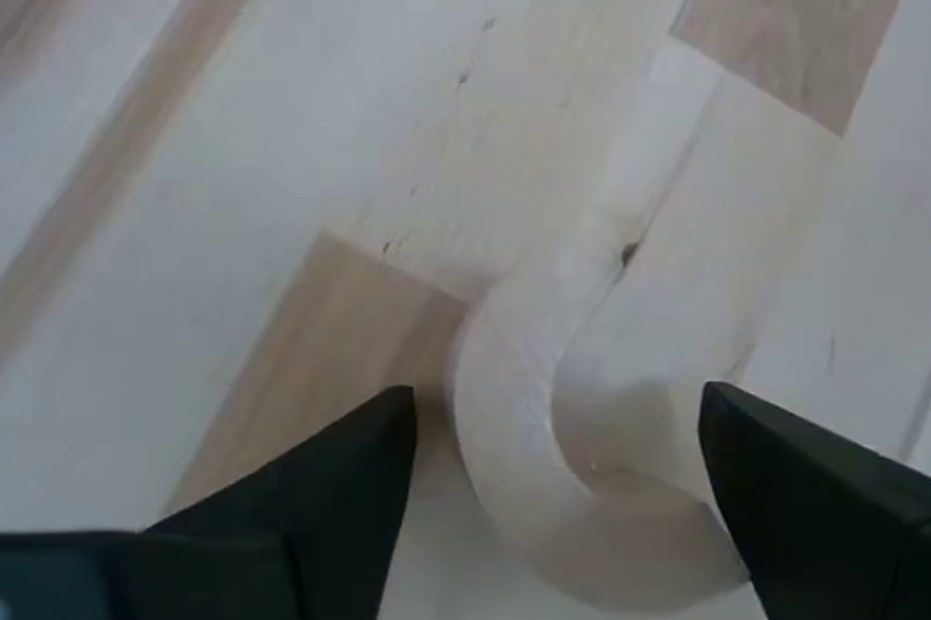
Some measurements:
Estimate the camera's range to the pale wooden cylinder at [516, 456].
8.6 centimetres.
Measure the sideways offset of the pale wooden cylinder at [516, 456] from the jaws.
0.9 centimetres left.
